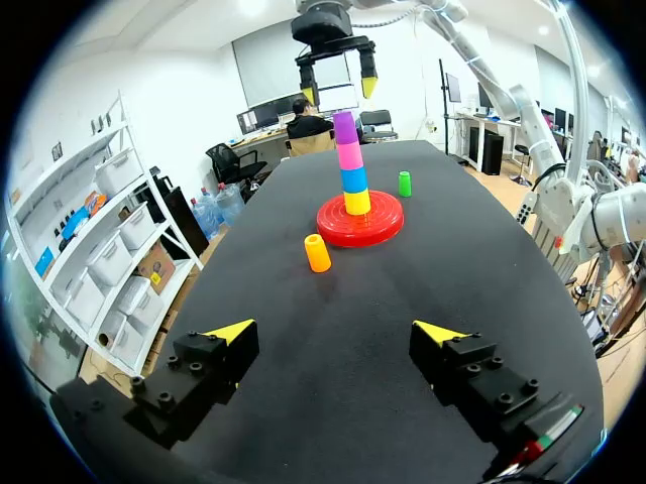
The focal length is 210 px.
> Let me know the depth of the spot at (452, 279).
26 cm
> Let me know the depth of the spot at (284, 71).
235 cm
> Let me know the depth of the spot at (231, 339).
8 cm
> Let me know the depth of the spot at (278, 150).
285 cm
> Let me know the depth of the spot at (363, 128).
222 cm
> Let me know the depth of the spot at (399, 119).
277 cm
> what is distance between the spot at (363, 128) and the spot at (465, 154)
173 cm
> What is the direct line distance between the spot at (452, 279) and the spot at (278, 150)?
313 cm
